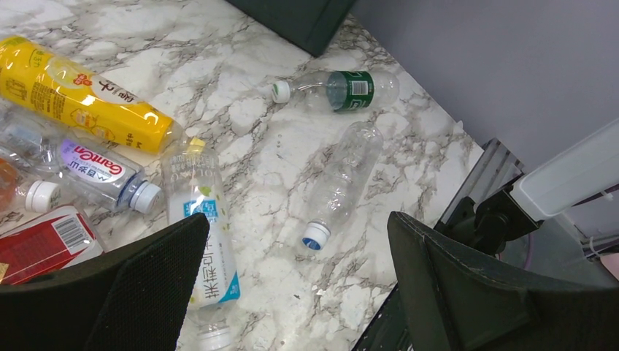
Could you figure out which of pixel (213, 61) and pixel (432, 141) is farther away?

pixel (432, 141)

Could you figure out which of pixel (333, 53) and pixel (264, 259) is farther away?

pixel (333, 53)

Could you figure out which of pixel (455, 19) and pixel (191, 167) is farther away?

pixel (455, 19)

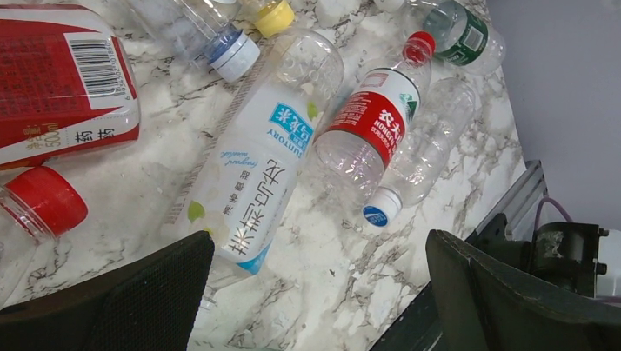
Could you figure out which of pixel (314, 59) and pixel (390, 138) is farther away?

pixel (390, 138)

Could you figure out which of pixel (162, 191) and pixel (593, 36) is farther away?

pixel (593, 36)

Could you figure out which of pixel (115, 326) and pixel (3, 37) is farther away?

pixel (3, 37)

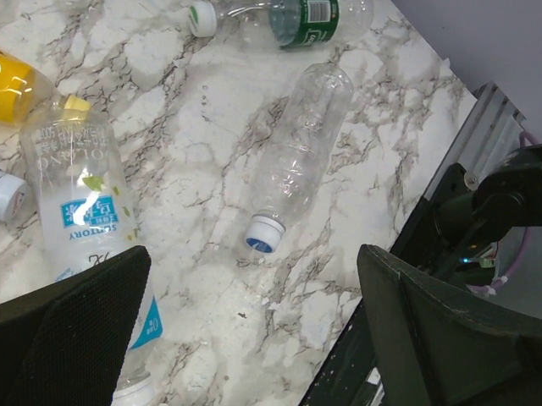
Could you figure out which of pixel (539, 20) and pixel (8, 239) is farther away?

pixel (539, 20)

Could you figure out which of pixel (301, 249) and pixel (375, 311) is farther away?

pixel (301, 249)

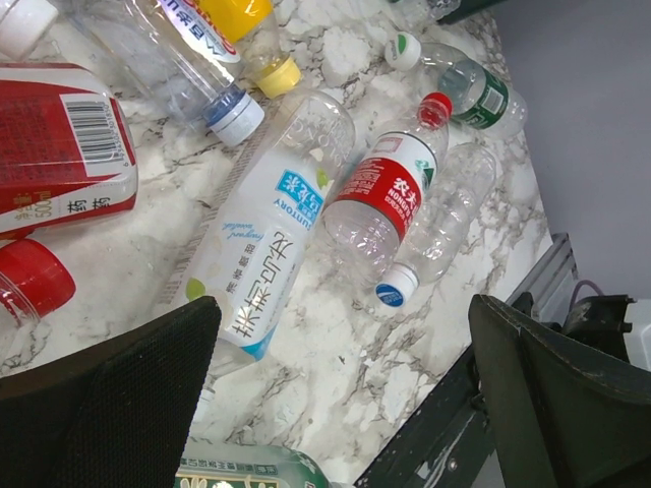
Could you figure out which of pixel (347, 384) and pixel (72, 119) is farther away?

pixel (347, 384)

Could you figure out which of pixel (206, 366) and pixel (341, 428) is farther away?

pixel (341, 428)

